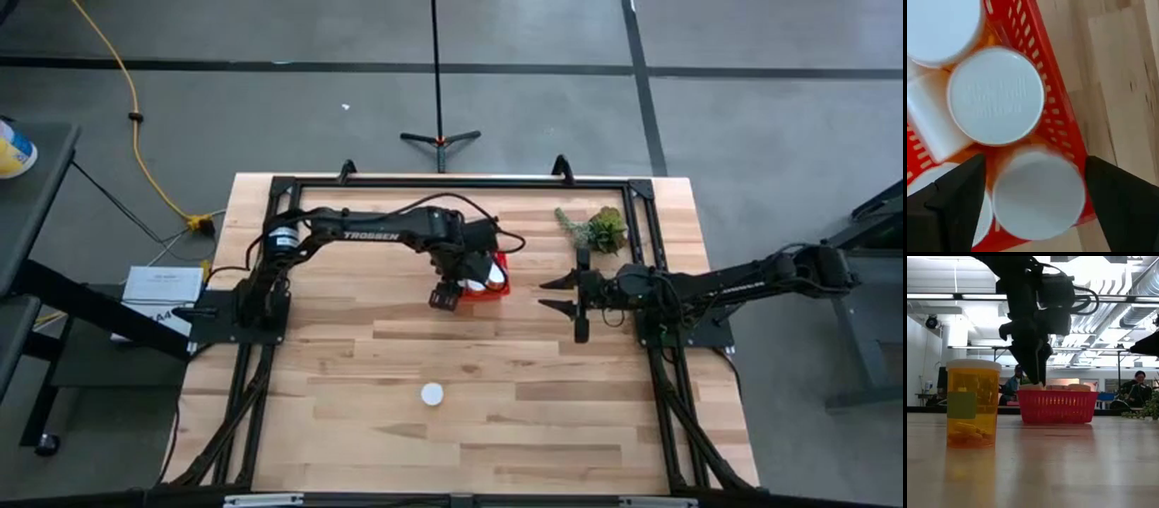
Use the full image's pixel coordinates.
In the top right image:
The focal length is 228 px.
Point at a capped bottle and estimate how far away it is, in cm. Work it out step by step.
Location: (1037, 194)
Edges: (997, 176), (1079, 217)
Size in the image = √((1079 − 997)² + (217 − 176)²) = 92 px
True size ≈ 4.5 cm
Depth = focal length × true size ÷ size in the image = 228 × 4.5 ÷ 92 = 11.2 cm
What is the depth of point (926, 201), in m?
0.062
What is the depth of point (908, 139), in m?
0.145
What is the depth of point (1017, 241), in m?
0.126
